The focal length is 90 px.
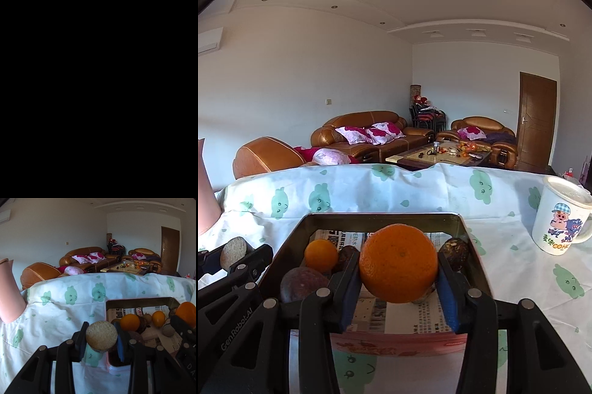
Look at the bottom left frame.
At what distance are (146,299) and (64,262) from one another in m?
2.460

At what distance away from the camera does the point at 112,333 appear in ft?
0.297

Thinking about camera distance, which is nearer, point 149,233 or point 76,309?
point 76,309

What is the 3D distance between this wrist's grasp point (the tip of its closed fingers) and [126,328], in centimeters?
5.2

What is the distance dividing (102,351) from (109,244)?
4.349m

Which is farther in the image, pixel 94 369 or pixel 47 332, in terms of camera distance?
pixel 47 332

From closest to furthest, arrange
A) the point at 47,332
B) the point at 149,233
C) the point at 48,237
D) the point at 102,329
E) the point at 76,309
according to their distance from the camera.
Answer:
1. the point at 102,329
2. the point at 47,332
3. the point at 76,309
4. the point at 48,237
5. the point at 149,233

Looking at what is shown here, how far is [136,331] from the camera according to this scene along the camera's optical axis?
0.155 m

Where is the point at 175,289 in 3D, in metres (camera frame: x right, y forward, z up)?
(0.305, 0.269, 0.031)

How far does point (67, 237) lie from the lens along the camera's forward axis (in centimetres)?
229.4

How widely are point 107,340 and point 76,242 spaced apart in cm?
323.8

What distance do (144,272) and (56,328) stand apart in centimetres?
176.5

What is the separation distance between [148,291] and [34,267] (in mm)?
1312

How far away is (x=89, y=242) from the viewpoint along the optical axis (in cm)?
311.6

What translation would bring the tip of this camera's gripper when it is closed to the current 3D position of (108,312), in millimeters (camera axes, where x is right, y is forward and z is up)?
(21, 94, 1)

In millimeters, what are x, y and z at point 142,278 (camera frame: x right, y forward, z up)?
(152, 290, 63)

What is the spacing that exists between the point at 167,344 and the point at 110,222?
5.077m

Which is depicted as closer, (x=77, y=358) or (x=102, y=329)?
(x=77, y=358)

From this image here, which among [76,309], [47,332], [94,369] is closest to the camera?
[94,369]

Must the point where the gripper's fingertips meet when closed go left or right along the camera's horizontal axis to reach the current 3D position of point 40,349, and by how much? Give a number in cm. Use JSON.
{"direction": "left", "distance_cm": 5.5}

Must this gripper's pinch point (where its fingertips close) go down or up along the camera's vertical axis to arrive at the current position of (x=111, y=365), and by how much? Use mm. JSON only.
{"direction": "down", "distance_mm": 42}

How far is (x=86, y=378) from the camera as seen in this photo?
0.333 feet

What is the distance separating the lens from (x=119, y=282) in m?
0.286

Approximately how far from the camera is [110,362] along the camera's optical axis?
9.2 cm

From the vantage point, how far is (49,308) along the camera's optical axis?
0.846ft

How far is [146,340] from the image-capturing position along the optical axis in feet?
0.503

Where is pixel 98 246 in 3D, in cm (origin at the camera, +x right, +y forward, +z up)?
(1.4, 358.1, 215.1)
